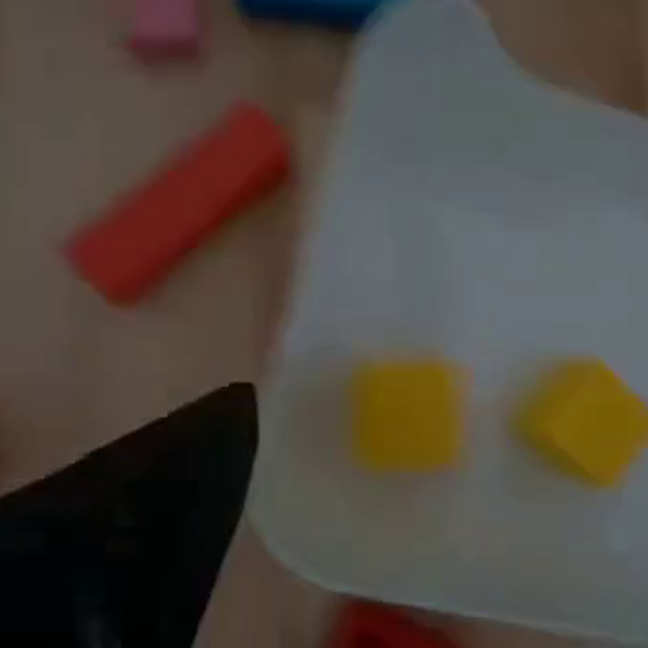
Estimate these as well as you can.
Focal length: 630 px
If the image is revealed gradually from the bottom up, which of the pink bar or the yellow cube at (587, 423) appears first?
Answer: the yellow cube
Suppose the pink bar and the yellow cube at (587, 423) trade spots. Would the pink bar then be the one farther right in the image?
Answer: yes
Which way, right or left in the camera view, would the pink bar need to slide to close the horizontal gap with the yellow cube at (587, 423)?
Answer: right
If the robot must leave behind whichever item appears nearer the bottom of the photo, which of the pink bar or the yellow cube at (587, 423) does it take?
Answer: the pink bar
